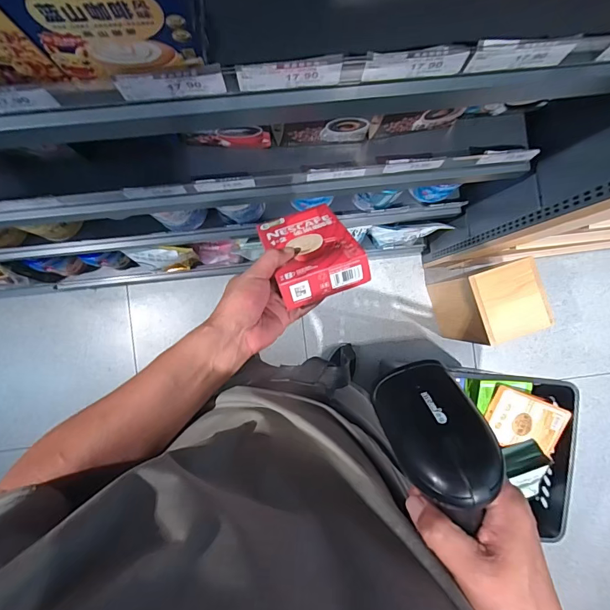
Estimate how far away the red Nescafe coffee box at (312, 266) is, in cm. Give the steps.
Edge pixels: (275, 281), (363, 248)
Real size ≈ 11.2 cm
Apparent size = √((363 - 275)² + (281 - 248)²) = 94 px
Focal length ≈ 400 px
Depth = focal length × real size / apparent size = 400 × 11.2 / 94 = 47.7 cm
